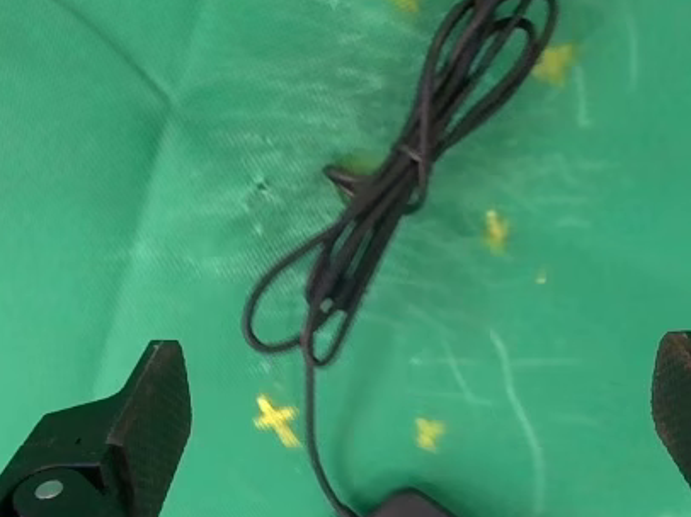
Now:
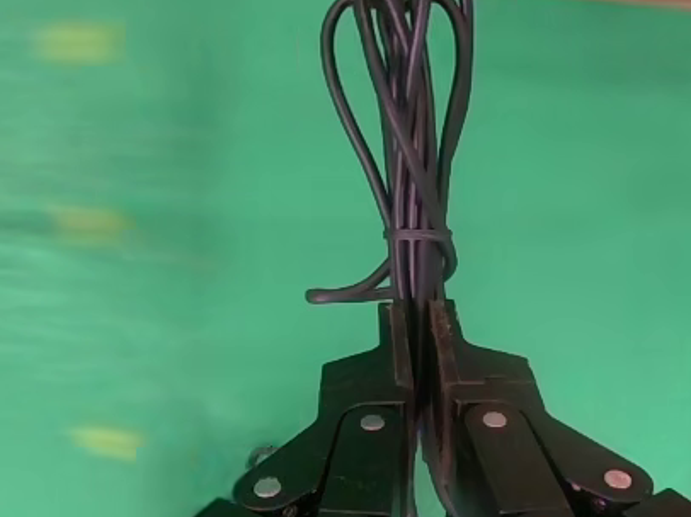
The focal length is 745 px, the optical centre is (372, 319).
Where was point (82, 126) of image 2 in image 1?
[562, 144]
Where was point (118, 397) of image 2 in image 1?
[483, 400]
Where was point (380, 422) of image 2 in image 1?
on the gripper
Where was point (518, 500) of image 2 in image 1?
on the gripper
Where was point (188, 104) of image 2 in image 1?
[654, 150]
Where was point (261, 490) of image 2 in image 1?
on the gripper
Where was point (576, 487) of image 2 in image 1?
on the gripper
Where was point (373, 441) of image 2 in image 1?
on the gripper
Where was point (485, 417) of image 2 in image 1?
on the gripper
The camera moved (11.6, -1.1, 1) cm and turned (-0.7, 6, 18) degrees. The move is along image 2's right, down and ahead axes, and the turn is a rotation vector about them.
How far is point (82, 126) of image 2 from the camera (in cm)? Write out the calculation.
Same point in image 1: (562, 144)
Lens distortion: small
Without the rotation = (562, 144) rotated by (0.7, -6, -18) degrees = (419, 100)
Shift in x = 419 - 82 = 337 px
Pixels from centre = 419 - 372 = 47 px
Depth = (focal length × move right - pixels from centre × move ahead) / shift = (745 × 11.6 - 47 × 1) / 337 = (8642 - 47) / 337 = 8595 / 337 = 25.5 cm
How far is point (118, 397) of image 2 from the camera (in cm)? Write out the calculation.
Same point in image 1: (483, 400)
Lens distortion: small
Without the rotation = (483, 400) rotated by (0.7, -6, -18) degrees = (423, 364)
Shift in x = 423 - 118 = 305 px
Pixels from centre = 423 - 372 = 51 px
Depth = (focal length × move right - pixels from centre × move ahead) / shift = (745 × 11.6 - 51 × 1) / 305 = (8642 - 51) / 305 = 8591 / 305 = 28.2 cm
